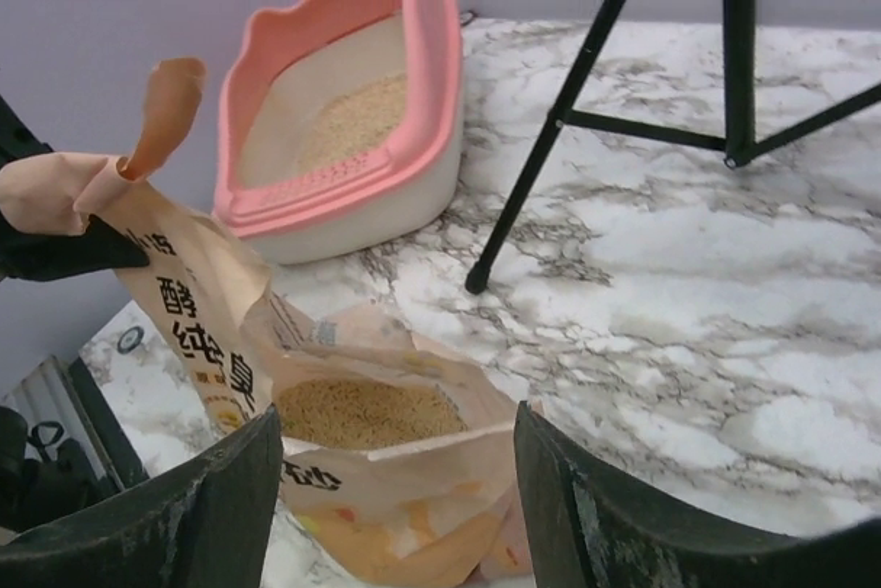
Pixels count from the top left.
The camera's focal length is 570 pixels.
- Please tell me the depth of the bag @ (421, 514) as seen from the camera.
- approx. 0.282 m
- Exercise: find the lateral displacement from the fingertips to the bag.
- right 0.007 m
